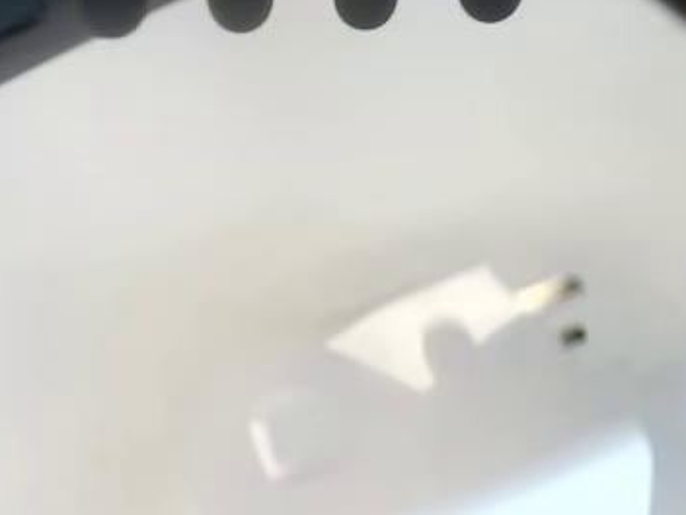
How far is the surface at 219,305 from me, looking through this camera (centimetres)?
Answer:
Roughly 20.4 cm
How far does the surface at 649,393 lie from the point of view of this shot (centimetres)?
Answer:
Roughly 14.4 cm
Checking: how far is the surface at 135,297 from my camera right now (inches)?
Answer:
Roughly 8.5 in
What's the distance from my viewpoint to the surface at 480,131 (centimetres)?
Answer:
Roughly 25.8 cm
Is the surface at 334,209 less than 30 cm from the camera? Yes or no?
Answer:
Yes
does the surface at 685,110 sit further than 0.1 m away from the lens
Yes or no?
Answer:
Yes
